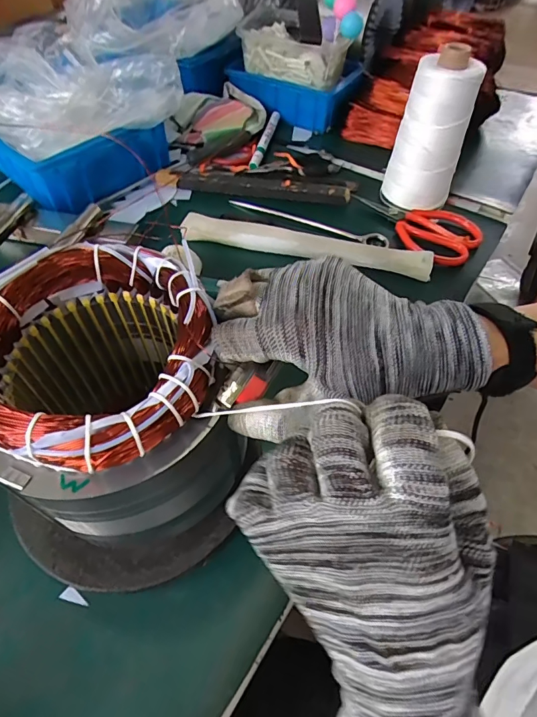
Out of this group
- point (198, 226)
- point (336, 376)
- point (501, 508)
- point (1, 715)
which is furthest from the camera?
point (501, 508)

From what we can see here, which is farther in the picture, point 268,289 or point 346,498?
point 268,289

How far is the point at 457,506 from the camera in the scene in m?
0.16

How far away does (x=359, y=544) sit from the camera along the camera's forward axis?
0.14 meters

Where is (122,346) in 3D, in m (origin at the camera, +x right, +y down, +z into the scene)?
(-0.109, -0.009, 0.320)

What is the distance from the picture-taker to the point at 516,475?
109.3cm

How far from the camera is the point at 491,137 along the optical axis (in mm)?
687

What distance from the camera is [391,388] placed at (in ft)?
0.74

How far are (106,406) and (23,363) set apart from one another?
0.353 ft

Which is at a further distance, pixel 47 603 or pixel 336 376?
pixel 47 603

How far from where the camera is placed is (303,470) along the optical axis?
0.511 ft

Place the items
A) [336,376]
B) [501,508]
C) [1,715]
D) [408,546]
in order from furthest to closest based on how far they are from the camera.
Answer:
[501,508] > [1,715] > [336,376] > [408,546]

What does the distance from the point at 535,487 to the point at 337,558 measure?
1162 millimetres

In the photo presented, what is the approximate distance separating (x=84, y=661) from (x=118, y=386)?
19.0 cm

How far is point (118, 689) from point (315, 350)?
0.25 metres

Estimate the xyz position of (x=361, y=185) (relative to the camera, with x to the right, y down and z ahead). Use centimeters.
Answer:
(12.8, -23.8, 59.0)

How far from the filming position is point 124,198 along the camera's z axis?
0.59 metres

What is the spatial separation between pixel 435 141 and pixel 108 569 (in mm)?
539

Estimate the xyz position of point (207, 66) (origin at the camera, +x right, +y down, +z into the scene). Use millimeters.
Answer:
(-93, -449, 658)

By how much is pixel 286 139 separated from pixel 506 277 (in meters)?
1.16

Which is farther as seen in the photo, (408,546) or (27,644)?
(27,644)

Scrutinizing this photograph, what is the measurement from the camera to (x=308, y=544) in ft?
0.50

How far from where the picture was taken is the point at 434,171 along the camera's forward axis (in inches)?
20.60
